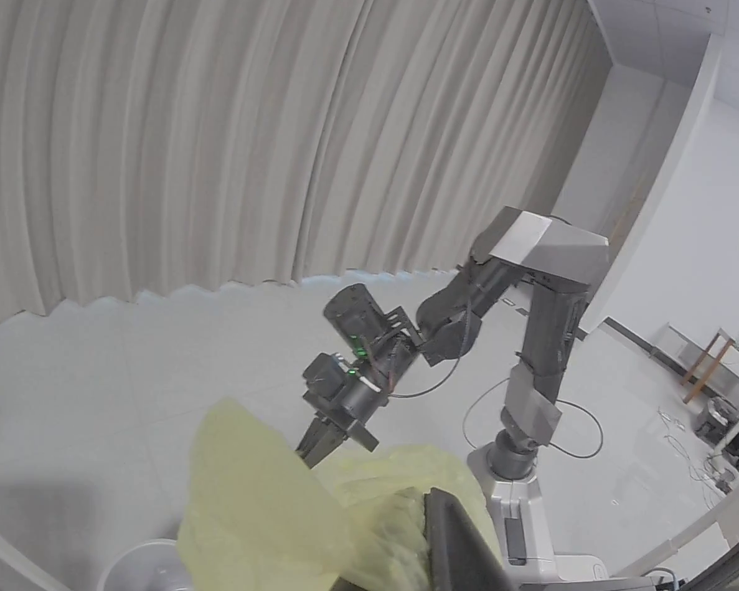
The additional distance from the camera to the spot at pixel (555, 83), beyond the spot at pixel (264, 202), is 0.70 m.
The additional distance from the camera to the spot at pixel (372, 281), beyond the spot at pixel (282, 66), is 1.01 m.
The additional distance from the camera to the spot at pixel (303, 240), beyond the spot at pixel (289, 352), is 0.40 m.
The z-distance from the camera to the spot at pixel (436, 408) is 1.28 m.
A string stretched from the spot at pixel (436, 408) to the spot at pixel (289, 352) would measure 0.66 m.
